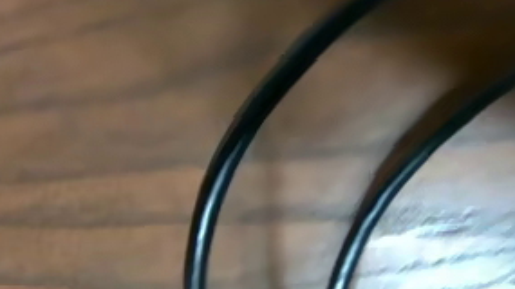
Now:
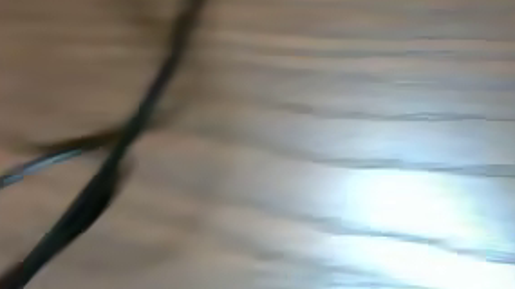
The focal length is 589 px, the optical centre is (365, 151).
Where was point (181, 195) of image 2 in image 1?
[295, 163]
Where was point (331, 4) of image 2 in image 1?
out of view
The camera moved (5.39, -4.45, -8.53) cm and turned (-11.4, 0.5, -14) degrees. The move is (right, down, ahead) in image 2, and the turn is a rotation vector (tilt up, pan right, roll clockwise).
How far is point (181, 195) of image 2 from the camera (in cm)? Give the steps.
Same point in image 1: (295, 163)
Lens distortion: small
With the camera's turn undone = (295, 163) rotated by (11.4, -0.5, 14) degrees = (302, 27)
Shift in y = 27 - 195 = -168 px
Pixels from centre = 27 - 151 = -124 px
Depth = (focal length * move down - pixels from centre * move ahead) / shift = (589 * (-4.45) - (-124) * (-8.53)) / (-168) = (-2621.05 - 1057.72) / (-168) = -3678.77 / (-168) = 21.9 cm
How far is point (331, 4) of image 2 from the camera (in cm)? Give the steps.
Same point in image 1: out of view, so can't triangulate
Estimated depth ≈ 17.2 cm
